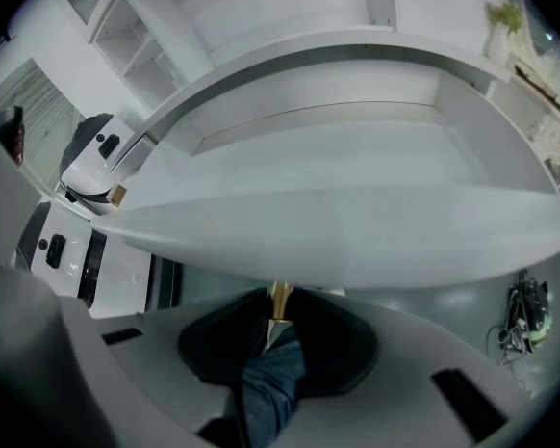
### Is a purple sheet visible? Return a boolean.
False

